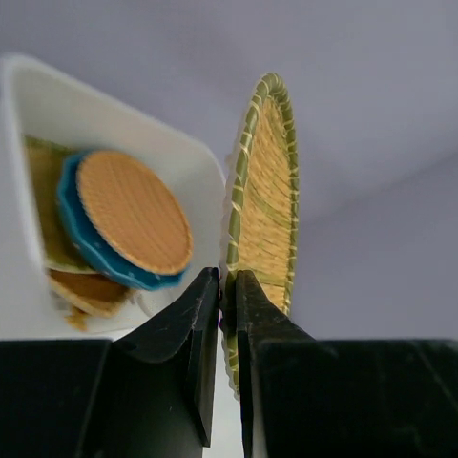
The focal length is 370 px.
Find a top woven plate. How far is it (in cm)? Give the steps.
Pixel: (132, 209)
Edges: (85, 159), (185, 266)
Span in the image = √((185 − 85)² + (266 − 159)²) = 146 px
Physical span ≈ 16.7 cm
Distance from the camera = focal length × physical span ÷ span in the image = 370 × 16.7 ÷ 146 = 42.3 cm
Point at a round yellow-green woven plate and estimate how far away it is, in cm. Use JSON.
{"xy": [261, 200], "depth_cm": 20.7}
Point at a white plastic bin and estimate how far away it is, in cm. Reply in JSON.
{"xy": [41, 102], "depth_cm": 35.9}
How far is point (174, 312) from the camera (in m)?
0.097
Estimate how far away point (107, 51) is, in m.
0.485
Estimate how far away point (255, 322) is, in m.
0.090
